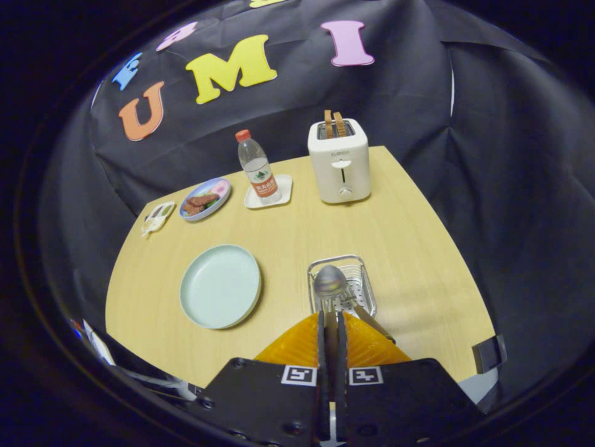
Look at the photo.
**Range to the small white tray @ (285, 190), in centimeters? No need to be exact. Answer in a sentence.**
By my estimate, the small white tray @ (285, 190) is 56 centimetres from the camera.

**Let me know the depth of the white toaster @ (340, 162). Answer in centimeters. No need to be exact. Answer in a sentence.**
From where the picture was taken, the white toaster @ (340, 162) is about 36 centimetres away.

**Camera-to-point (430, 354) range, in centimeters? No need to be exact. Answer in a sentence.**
The estimated depth of point (430, 354) from the camera is 17 centimetres.

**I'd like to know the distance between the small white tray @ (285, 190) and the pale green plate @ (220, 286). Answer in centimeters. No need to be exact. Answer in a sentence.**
distance from the small white tray @ (285, 190) to the pale green plate @ (220, 286) is roughly 34 centimetres

